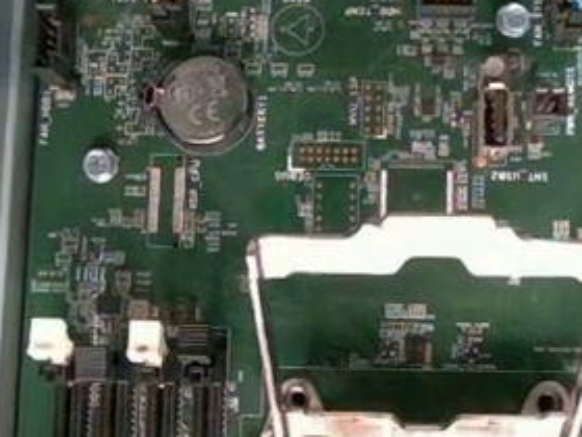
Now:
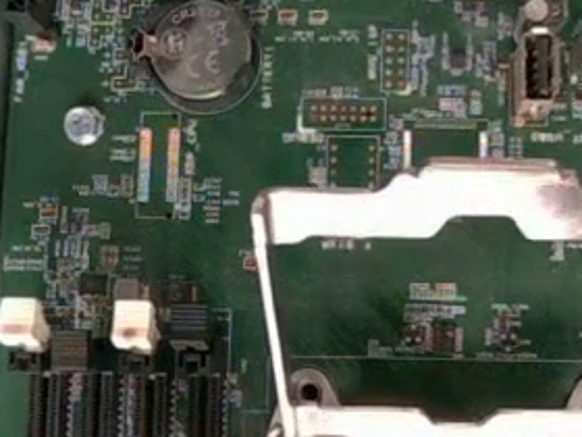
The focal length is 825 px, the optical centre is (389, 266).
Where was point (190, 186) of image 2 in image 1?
[193, 218]
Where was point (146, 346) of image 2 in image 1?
[156, 360]
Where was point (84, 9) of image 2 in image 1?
[100, 62]
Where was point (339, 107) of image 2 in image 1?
[324, 149]
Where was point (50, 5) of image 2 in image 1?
[71, 59]
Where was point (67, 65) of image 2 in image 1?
[86, 112]
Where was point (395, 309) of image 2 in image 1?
[372, 327]
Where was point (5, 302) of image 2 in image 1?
[34, 322]
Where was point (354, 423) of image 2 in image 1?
[336, 426]
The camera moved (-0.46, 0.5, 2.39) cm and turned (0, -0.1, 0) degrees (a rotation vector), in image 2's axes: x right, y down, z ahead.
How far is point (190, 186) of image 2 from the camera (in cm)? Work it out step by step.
In image 1: (193, 218)
Lens distortion: small
Without the rotation = (193, 218) rotated by (0, 0.1, 0) degrees = (195, 218)
Disparity in y = 218 - 186 = 32 px
Pixels from centre = 218 - 266 = -48 px
Depth = (focal length * move down - pixels from centre * move ahead) / disparity = (825 * 0.5 - (-48) * 2.39) / 32 = (412.5 - (-114.72)) / 32 = 527.22 / 32 = 16.5 cm
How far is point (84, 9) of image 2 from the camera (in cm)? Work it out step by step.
In image 1: (100, 62)
Lens distortion: small
Without the rotation = (100, 62) rotated by (0, 0.1, 0) degrees = (102, 62)
Disparity in y = 62 - 9 = 53 px
Pixels from centre = 62 - 266 = -204 px
Depth = (focal length * move down - pixels from centre * move ahead) / disparity = (825 * 0.5 - (-204) * 2.39) / 53 = (412.5 - (-487.56)) / 53 = 900.06 / 53 = 17.0 cm
